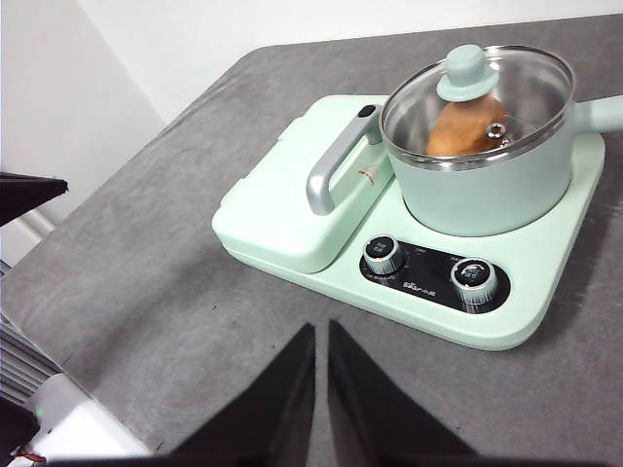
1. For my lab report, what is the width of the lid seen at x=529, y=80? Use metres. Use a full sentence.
The real width of the lid seen at x=529, y=80 is roughly 0.095 metres.
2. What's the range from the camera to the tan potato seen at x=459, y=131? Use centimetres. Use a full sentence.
The camera sees the tan potato seen at x=459, y=131 at a depth of 36.4 centimetres.
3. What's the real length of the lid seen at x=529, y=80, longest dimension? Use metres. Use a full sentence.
A ruler laid along the lid seen at x=529, y=80 would read about 0.149 metres.
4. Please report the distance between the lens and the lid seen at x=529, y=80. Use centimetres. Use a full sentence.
Relative to the camera, the lid seen at x=529, y=80 sits at a depth of 36.9 centimetres.
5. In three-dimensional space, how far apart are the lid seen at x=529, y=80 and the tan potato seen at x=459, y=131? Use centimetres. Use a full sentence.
The segment joining the lid seen at x=529, y=80 and the tan potato seen at x=459, y=131 has a length of 7.3 centimetres.
